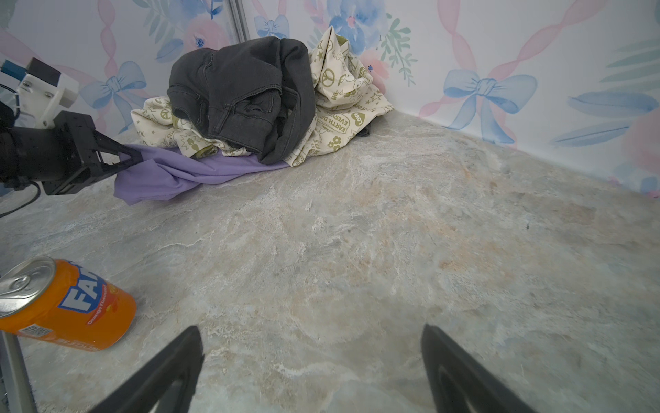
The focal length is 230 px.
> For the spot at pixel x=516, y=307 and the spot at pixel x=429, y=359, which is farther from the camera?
the spot at pixel x=516, y=307
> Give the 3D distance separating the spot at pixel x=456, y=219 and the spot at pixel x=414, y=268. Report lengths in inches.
4.3 inches
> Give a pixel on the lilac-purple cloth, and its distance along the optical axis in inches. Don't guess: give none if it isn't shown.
x=199, y=171, 16.0 inches
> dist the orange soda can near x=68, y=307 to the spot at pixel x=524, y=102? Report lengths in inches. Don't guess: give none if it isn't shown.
27.0 inches
